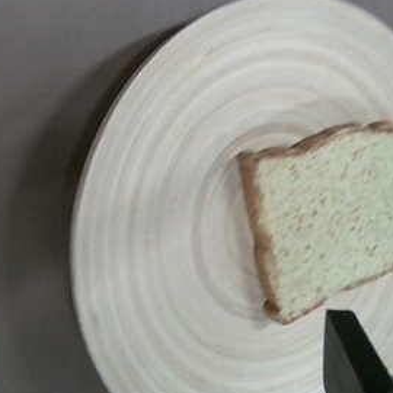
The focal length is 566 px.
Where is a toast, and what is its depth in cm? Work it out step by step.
Pixel: (341, 216)
Edges: (319, 132), (361, 285)
Apparent span = sqrt((361 - 319)^2 + (285 - 132)^2) = 159 px
Actual span ≈ 11.1 cm
Depth = focal length * actual span / apparent span = 566 * 11.1 / 159 = 39.5 cm
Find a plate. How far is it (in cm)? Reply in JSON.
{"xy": [175, 255], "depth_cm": 33.9}
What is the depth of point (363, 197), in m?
0.387
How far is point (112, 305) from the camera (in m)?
0.303
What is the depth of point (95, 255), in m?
0.292
